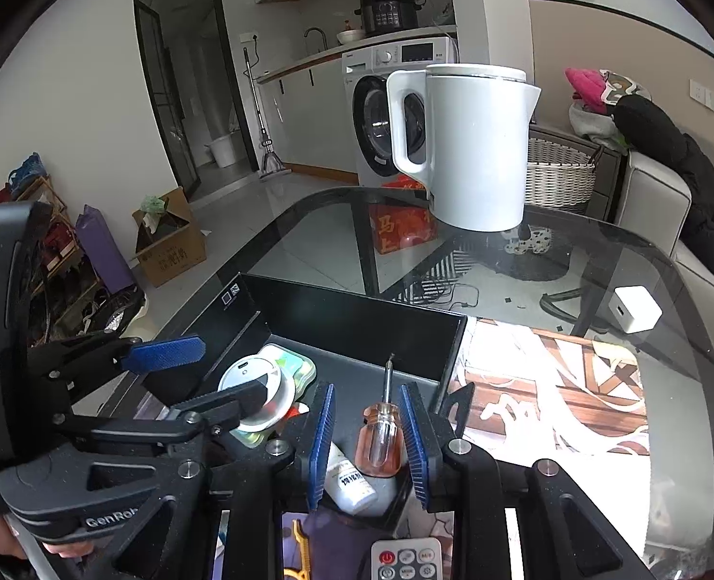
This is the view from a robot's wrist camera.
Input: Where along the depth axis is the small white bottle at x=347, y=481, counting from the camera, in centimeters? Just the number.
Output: 13.9
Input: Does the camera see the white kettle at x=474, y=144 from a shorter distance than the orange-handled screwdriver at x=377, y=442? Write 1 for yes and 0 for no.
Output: 0
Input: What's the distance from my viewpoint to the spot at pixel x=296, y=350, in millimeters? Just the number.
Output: 244
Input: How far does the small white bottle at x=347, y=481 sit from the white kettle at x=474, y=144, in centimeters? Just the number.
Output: 35.8
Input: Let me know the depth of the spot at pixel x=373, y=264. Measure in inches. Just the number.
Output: 13.3
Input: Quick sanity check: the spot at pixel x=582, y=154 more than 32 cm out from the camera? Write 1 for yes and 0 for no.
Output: 1
